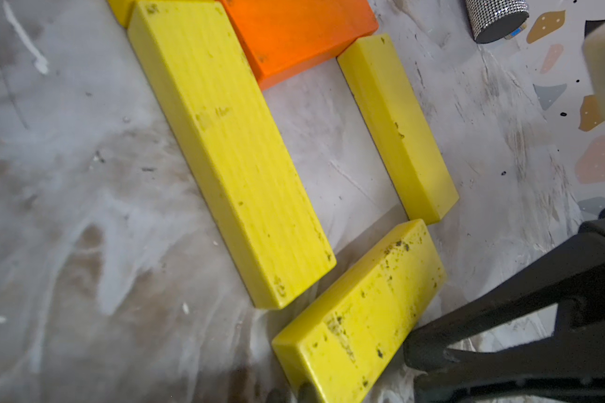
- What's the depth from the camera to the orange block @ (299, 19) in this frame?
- 0.120 m
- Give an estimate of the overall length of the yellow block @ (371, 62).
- 0.087 m
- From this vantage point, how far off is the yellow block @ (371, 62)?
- 0.145 m
